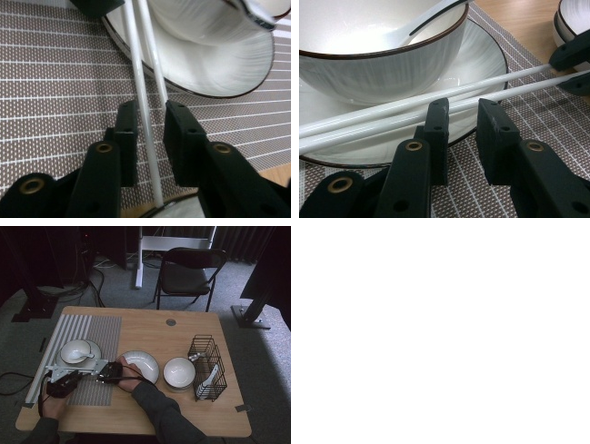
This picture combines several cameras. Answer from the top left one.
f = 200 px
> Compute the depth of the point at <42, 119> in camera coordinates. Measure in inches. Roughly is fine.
5
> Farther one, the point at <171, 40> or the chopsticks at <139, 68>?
point at <171, 40>
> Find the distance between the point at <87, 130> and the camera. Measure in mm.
128
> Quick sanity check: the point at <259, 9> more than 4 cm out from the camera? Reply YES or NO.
YES.
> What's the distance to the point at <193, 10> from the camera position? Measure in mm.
121
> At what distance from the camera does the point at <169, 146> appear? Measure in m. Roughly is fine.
0.09
